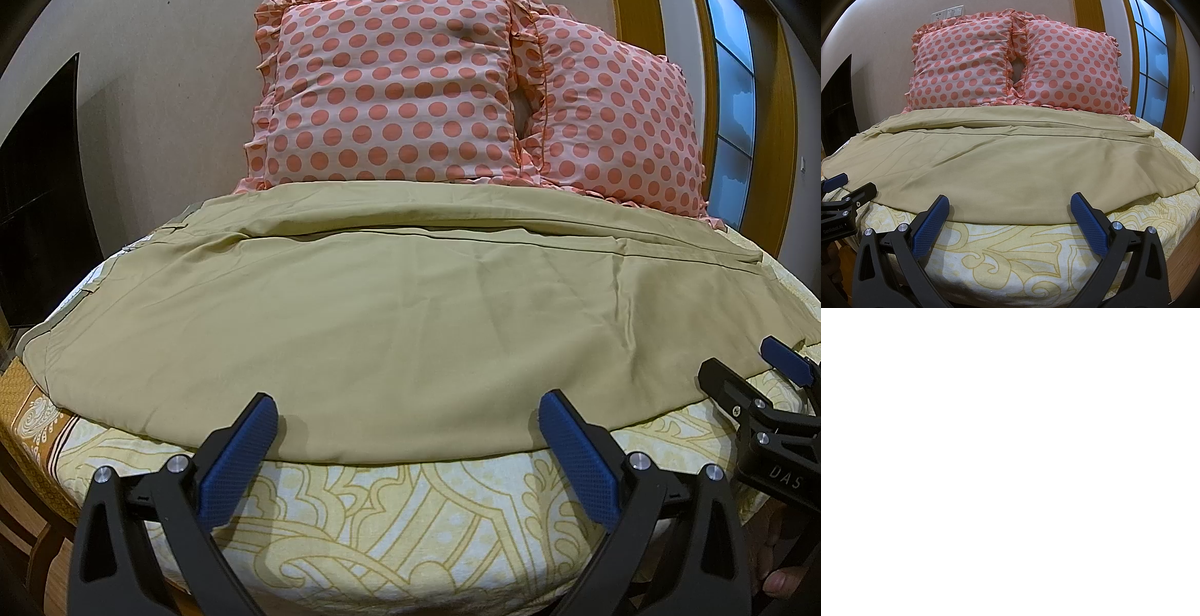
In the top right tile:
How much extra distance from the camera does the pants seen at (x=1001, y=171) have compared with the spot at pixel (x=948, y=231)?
0.063 m.
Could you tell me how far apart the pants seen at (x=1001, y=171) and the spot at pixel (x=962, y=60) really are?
0.456 m.
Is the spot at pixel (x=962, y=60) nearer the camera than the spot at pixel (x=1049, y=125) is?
No.
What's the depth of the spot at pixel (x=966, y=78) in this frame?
0.427 m.
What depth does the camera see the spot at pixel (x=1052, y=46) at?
0.368 m.
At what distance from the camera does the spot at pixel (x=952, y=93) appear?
0.437 m.
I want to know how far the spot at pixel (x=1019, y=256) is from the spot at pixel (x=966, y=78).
0.496 m.
